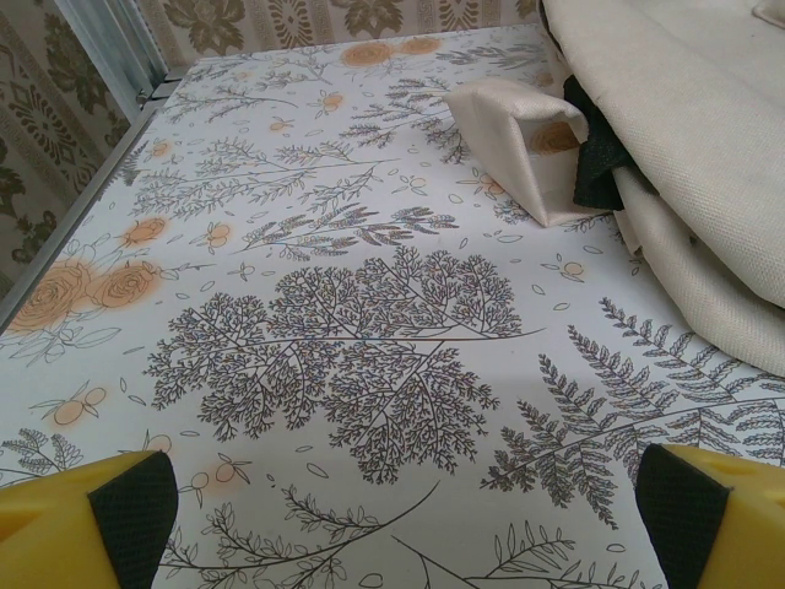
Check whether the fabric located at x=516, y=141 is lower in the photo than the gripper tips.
No.

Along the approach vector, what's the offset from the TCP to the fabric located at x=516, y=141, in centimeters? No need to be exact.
Approx. 13 cm.

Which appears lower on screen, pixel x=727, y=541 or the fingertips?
Pixel x=727, y=541.

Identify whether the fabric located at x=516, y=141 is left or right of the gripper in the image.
Right.

